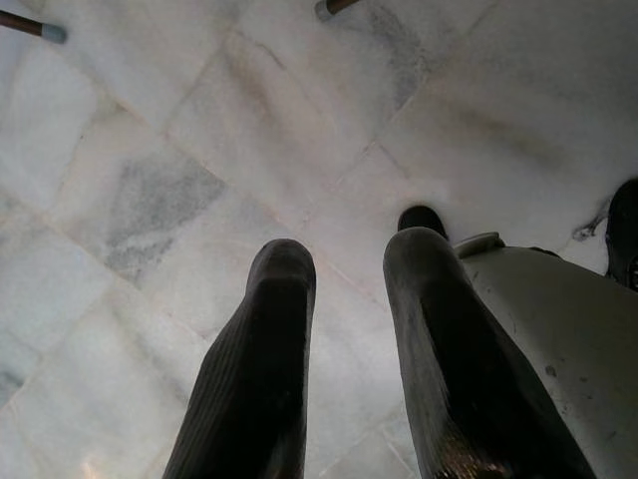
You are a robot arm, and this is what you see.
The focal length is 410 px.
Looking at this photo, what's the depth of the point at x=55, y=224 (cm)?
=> 71.1
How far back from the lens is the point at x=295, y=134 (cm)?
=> 63.1
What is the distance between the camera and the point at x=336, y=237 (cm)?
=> 64.7
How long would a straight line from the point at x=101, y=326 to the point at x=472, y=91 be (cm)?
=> 73.4
